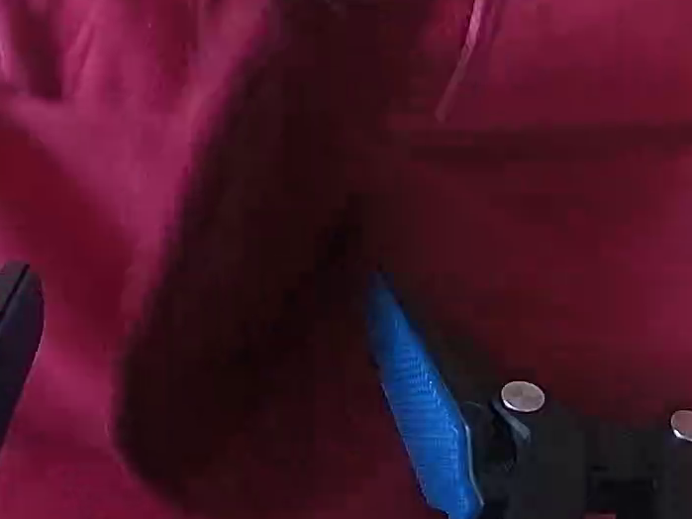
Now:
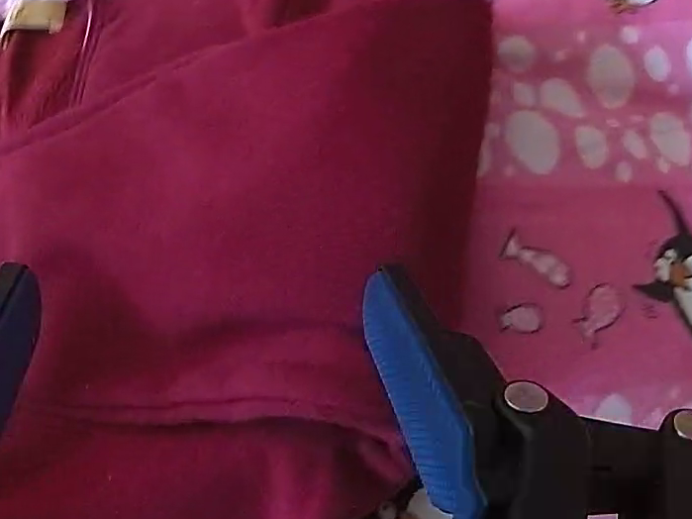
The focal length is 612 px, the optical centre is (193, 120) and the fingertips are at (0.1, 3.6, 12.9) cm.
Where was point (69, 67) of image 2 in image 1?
[458, 36]
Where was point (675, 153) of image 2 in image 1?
out of view
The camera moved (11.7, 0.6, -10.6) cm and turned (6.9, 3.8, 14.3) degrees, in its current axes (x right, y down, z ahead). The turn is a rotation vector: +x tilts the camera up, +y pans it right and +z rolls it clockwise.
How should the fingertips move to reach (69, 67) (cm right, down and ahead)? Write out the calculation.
Same point in image 1: (458, 36)
Lens distortion: significant, but it mostly cancels in the depth
Without the rotation = (458, 36) rotated by (-6.9, -3.8, -14.3) degrees = (389, 55)
Disparity in x = 389 - 69 = 320 px
Pixels from centre = 389 - 193 = 196 px
Depth = (focal length * move right - pixels from centre * move ahead) / disparity = (612 * 11.7 - 196 * (-10.6)) / 320 = (7160.4 - (-2077.6)) / 320 = 9238 / 320 = 28.9 cm
Right of the camera = (x - centre x) * depth / focal length = (69 - 193) * 28.9 / 612 = -5.9 cm
Down from the camera = (y - centre y) * depth / focal length = (67 - 120) * 28.9 / 612 = -2.5 cm
Offset = (right, down, depth) - fingertips = (-5.9, -2.5, 28.9) - (0.1, 3.6, 12.9) = (-6.0, -6.1, 16.0) cm
Between the fingers? no
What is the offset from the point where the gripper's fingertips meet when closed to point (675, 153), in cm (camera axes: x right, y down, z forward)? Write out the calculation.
Same point in image 1: out of view, so can't triangulate
Depth by eye ~ 16.9 cm
Right of the camera ~ 17.3 cm
Down from the camera ~ 1.2 cm
Offset = (right, down, depth) - fingertips = (17.3, 1.2, 16.9) - (0.1, 3.6, 12.9) = (17.2, -2.4, 4.0) cm
Between the fingers? no
